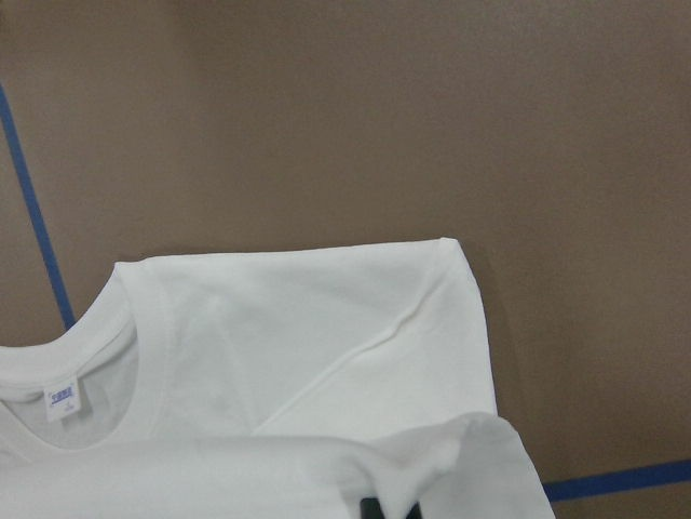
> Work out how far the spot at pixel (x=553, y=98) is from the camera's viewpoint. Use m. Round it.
0.23 meters.
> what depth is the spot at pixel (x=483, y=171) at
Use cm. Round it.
24 centimeters.
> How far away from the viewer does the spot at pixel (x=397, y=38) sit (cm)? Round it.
25 centimeters.
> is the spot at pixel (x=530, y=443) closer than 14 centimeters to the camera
No.
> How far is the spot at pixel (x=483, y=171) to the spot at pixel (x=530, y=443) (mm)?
135 millimeters.
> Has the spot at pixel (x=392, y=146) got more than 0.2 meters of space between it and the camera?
Yes.
